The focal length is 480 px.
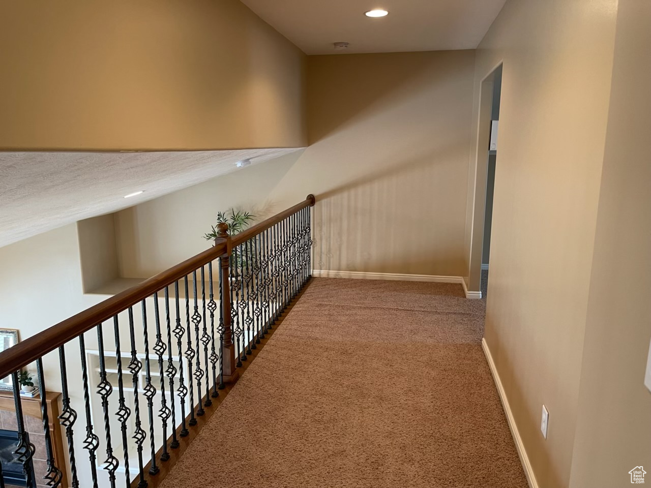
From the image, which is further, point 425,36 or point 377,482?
point 425,36

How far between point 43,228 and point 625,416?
4577 mm

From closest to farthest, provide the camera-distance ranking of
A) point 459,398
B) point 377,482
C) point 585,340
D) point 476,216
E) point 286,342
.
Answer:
point 585,340, point 377,482, point 459,398, point 286,342, point 476,216

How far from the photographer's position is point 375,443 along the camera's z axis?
2416 mm

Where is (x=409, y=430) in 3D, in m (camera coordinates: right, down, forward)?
(0.43, 0.97, 2.52)

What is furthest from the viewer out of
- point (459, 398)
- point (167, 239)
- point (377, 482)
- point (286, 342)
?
point (167, 239)

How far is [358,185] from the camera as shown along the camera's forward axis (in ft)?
16.9

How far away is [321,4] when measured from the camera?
3.08 meters

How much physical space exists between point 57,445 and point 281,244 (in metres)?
4.28

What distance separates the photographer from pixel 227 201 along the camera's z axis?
5.46 metres

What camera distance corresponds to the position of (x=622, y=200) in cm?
122

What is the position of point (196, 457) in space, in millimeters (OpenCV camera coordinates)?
(-614, 1012, 2297)

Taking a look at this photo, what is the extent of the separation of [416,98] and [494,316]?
8.57 ft

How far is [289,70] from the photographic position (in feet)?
14.1

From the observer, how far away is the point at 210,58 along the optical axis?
2607 mm

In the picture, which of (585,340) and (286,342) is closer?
(585,340)

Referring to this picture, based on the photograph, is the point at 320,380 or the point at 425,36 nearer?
the point at 320,380

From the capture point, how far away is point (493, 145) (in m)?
5.57

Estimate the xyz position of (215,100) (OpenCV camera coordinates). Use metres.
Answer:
(-0.61, -0.80, 2.70)

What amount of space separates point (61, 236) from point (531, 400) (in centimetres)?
539

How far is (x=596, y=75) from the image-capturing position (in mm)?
1470

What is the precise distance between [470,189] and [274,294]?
220cm

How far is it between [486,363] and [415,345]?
516 millimetres
